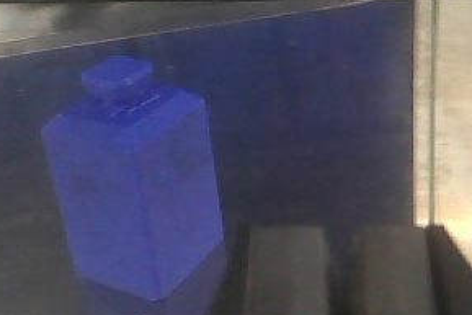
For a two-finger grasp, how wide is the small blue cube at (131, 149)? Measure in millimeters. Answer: Edge to edge, the small blue cube at (131, 149) spans 60mm.
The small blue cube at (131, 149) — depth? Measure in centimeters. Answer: The small blue cube at (131, 149) lies at roughly 29.2cm from the camera.
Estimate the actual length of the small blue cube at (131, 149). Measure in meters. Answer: The span of the small blue cube at (131, 149) along its longest direction is 0.094m.
